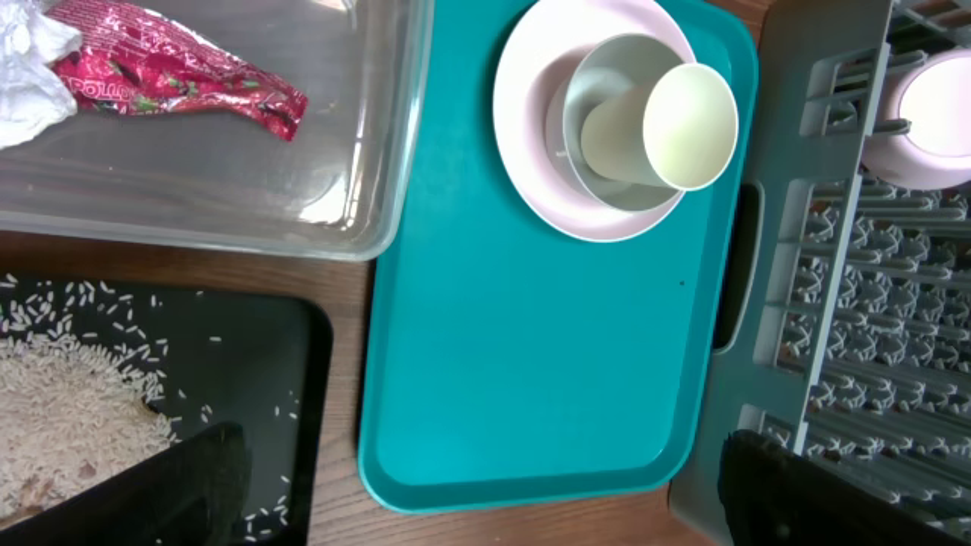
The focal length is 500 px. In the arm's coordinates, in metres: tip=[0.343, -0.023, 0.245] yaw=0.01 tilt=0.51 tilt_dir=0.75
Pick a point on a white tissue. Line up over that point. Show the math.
White tissue: pixel (38, 38)
Spot straight below the gripper: (339, 282)
Gap right in the picture: about -0.129 m
Gap up in the picture: about 0.118 m
Picture right, in the arm's axes = (cos(yaw), sin(yaw)) = (cos(0.01), sin(0.01)) = (1.000, 0.010)
Picture up, in the arm's axes = (-sin(yaw), cos(yaw)) = (-0.010, 1.000)
Move = gap right * picture right + gap up * picture up = -0.129 * (1.000, 0.010) + 0.118 * (-0.010, 1.000) = (-0.130, 0.117) m
Target = tip + move = (0.343, -0.023) + (-0.130, 0.117) = (0.213, 0.094) m
Distance to move = sqrt((-0.130)^2 + 0.117^2) = 0.175 m
Lined up already (within 0.02 m)? 0.175 >= 0.02, so no
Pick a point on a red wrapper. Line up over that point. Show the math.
Red wrapper: pixel (146, 69)
Spot straight below the gripper: (339, 282)
Gap right in the picture: about -0.096 m
Gap up in the picture: about 0.117 m
Picture right, in the arm's axes = (cos(yaw), sin(yaw)) = (cos(0.01), sin(0.01)) = (1.000, 0.010)
Picture up, in the arm's axes = (-sin(yaw), cos(yaw)) = (-0.010, 1.000)
Move = gap right * picture right + gap up * picture up = -0.096 * (1.000, 0.010) + 0.117 * (-0.010, 1.000) = (-0.097, 0.116) m
Target = tip + move = (0.343, -0.023) + (-0.097, 0.116) = (0.246, 0.093) m
Distance to move = sqrt((-0.097)^2 + 0.116^2) = 0.151 m
Lined up already (within 0.02 m)? 0.151 >= 0.02, so no
